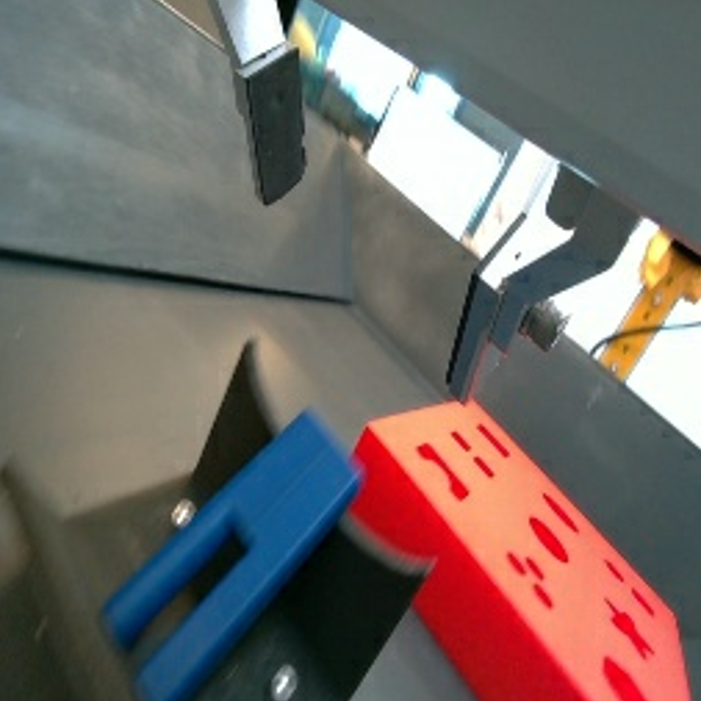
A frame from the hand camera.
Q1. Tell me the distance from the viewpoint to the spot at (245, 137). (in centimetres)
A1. It's 49.0 centimetres away.

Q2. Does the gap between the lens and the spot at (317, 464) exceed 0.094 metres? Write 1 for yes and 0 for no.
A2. 1

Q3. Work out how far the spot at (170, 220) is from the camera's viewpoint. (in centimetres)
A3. 38.6 centimetres from the camera.

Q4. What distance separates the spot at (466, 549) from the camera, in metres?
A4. 0.260 metres, roughly.

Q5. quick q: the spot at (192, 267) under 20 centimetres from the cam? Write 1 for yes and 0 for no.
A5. 0

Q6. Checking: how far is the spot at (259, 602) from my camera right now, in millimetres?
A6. It's 161 millimetres away.

